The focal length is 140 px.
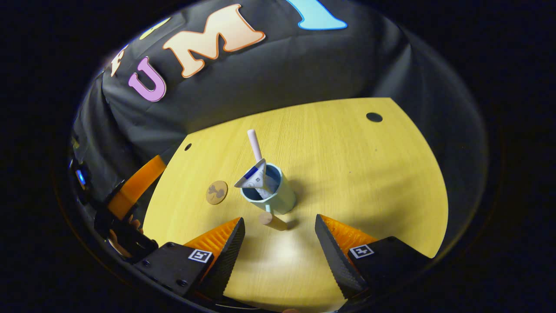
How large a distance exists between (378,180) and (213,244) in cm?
30.1

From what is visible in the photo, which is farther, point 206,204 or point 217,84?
point 217,84

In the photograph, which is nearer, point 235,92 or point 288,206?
point 288,206

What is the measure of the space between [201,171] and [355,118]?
0.540 m

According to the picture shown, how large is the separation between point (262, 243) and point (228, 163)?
27.3 centimetres

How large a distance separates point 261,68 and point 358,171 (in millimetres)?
480

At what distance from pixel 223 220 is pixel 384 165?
388mm

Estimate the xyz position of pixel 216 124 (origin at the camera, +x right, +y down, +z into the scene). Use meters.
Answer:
(-0.328, -0.211, 0.654)

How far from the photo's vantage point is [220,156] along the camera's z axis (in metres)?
0.437

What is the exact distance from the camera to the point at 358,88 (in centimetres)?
42.0

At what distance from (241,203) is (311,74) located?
20.28 inches

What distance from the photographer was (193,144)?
0.589m

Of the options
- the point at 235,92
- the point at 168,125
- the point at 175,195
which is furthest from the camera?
the point at 168,125

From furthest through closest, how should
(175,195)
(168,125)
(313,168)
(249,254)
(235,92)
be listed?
(168,125) > (235,92) > (175,195) > (313,168) > (249,254)

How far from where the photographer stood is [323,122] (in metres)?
0.403

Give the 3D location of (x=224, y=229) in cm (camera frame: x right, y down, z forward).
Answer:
(-5.2, 7.6, 11.0)

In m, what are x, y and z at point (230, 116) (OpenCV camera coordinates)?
(-0.230, -0.236, 0.604)

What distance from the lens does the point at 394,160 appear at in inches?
9.46

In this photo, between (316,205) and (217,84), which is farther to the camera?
(217,84)

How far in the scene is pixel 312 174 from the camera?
29.6 cm

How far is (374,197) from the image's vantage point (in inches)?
8.41

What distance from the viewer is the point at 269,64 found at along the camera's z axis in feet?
1.237

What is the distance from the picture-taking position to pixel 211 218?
11.08 inches
